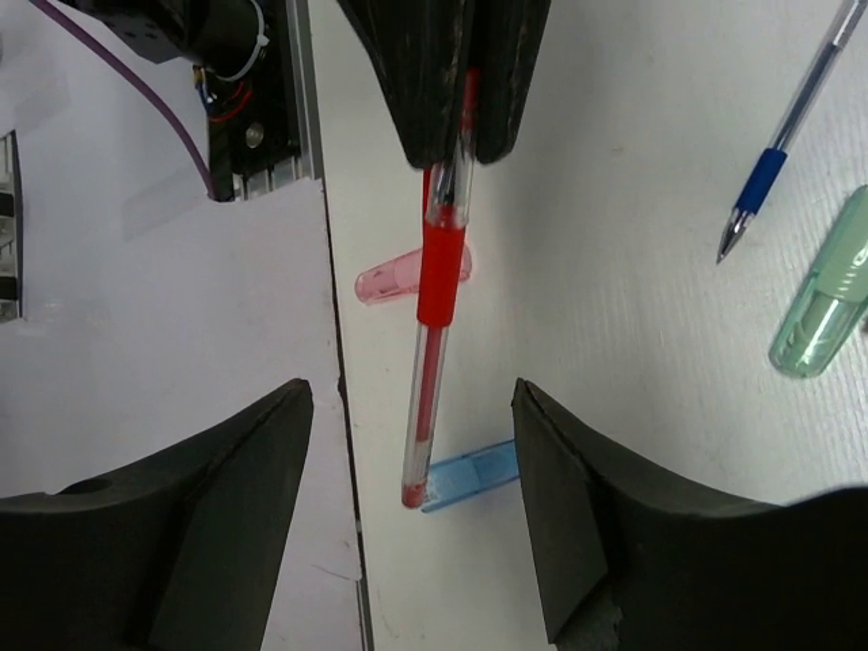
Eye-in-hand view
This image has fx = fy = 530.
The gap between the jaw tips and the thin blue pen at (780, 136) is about 22 cm.
